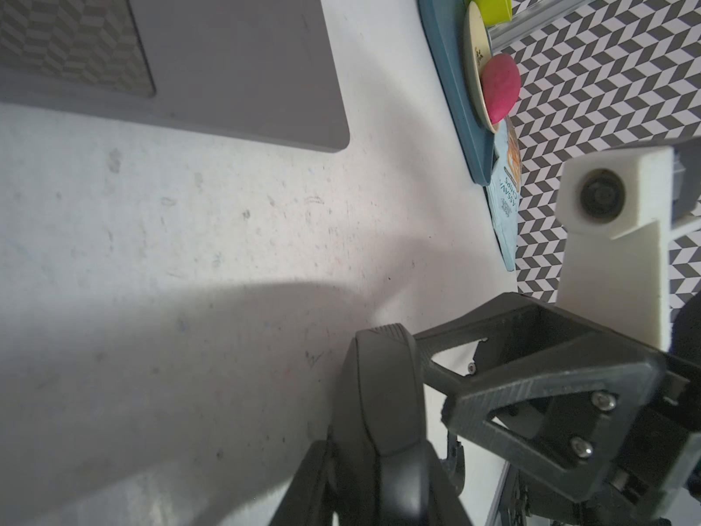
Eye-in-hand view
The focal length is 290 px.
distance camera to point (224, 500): 8.6 cm
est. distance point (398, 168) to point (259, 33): 12.1 cm
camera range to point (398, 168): 21.1 cm
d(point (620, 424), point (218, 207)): 17.5 cm
